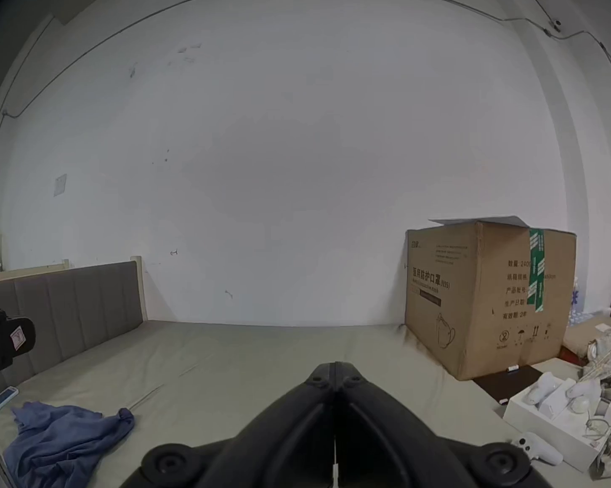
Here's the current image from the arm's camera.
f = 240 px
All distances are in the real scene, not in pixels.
Could you work out the distance between the spot at pixel (179,216) and the spot at pixel (150,291)?
Answer:
Somewhere around 48cm.
The spot at pixel (482,413) — depth?
Answer:
The depth is 37cm.
camera to the spot at pixel (160,112) distance pls
Answer:
Approximately 124cm.
Is the spot at pixel (179,216) nearer the camera than the spot at pixel (227,369), or is it the reverse?
Answer:
The spot at pixel (227,369) is in front.
Estimate the distance from the camera to the spot at pixel (351,341).
Answer:
Approximately 95cm.
Measure the straight-line distance from the spot at pixel (466,365) to the spot at pixel (482,413).
Answer:
That's roughly 19cm.
